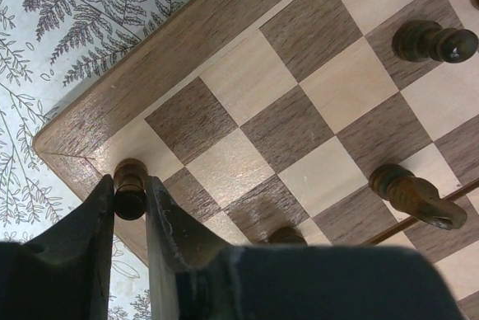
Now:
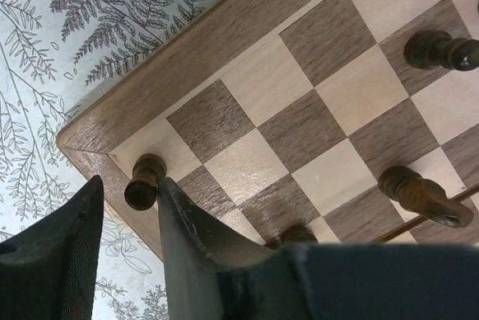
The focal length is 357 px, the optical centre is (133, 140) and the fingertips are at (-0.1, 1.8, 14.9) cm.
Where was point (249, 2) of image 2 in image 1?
out of view
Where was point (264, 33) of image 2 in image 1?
[244, 27]
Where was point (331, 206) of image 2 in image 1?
[320, 207]
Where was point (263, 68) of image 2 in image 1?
[244, 64]
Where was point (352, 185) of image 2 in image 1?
[342, 185]
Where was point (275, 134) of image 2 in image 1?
[259, 133]
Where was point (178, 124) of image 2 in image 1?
[157, 125]
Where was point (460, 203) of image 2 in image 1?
[453, 202]
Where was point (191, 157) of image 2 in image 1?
[172, 159]
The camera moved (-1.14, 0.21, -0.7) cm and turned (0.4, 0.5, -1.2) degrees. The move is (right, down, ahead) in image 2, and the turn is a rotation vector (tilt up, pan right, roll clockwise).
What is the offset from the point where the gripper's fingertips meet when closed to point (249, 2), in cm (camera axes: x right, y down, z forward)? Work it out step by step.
In image 1: out of view, so can't triangulate
Depth ≈ 15.0 cm
Right of the camera = (x - centre x) · depth / focal length = (249 - 133) · 15.0 / 357 = 4.9 cm
Down from the camera = (y - centre y) · depth / focal length = (2 - 140) · 15.0 / 357 = -5.8 cm
From the fingertips = (right, down, depth) - fingertips = (4.9, -5.8, 15.0) - (-0.1, 1.8, 14.9) = (5.0, -7.6, 0.1) cm
Is that point where the fingertips would close? no
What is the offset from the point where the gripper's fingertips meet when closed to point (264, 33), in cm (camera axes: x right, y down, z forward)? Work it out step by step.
In image 1: (244, 27)
Lens distortion: small
With the camera's turn undone = (244, 27) rotated by (-0.4, -0.5, 1.2) degrees = (243, 32)
Parallax in x = 243 - 264 = -21 px
Pixels from centre = 243 - 133 = 110 px
Depth = (focal length · move right - pixels from centre · move ahead) / parallax = (357 · (-1.14) - 110 · (-0.7)) / (-21) = (-406.98 - (-77)) / (-21) = -329.98 / (-21) = 15.7 cm
Right of the camera = (x - centre x) · depth / focal length = (264 - 133) · 15.7 / 357 = 5.8 cm
Down from the camera = (y - centre y) · depth / focal length = (33 - 140) · 15.7 / 357 = -4.7 cm
From the fingertips = (right, down, depth) - fingertips = (5.8, -4.7, 15.7) - (-0.1, 1.8, 14.9) = (5.9, -6.5, 0.8) cm
Is that point where the fingertips would close? no
